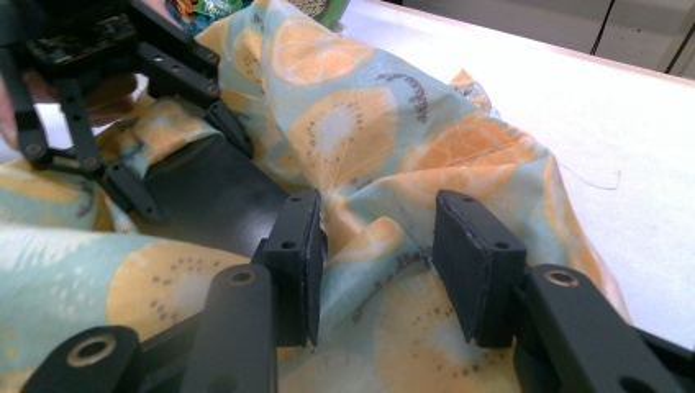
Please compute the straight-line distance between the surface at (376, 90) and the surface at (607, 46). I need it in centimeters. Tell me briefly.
Around 145.3 cm, point to point.
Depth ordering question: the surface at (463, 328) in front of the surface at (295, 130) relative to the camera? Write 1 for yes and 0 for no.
1
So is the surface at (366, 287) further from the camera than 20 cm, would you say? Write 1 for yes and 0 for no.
0
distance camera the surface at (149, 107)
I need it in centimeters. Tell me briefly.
Roughly 22.8 cm from the viewpoint.
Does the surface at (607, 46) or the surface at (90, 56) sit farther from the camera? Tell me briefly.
The surface at (607, 46) is deeper.
